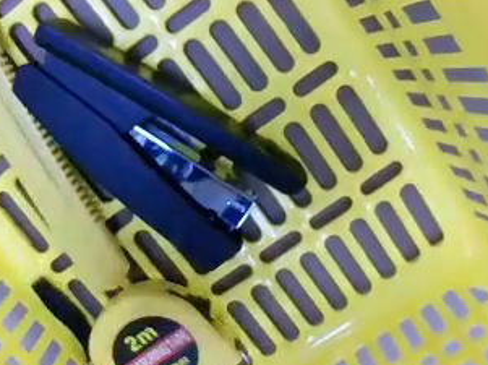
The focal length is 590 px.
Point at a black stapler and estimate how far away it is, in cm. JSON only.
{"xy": [141, 138], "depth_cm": 23.6}
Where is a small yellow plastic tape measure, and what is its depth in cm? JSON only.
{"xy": [156, 351], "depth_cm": 26.0}
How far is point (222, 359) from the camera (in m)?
0.27
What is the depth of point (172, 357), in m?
0.26
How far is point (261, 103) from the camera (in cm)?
24.6
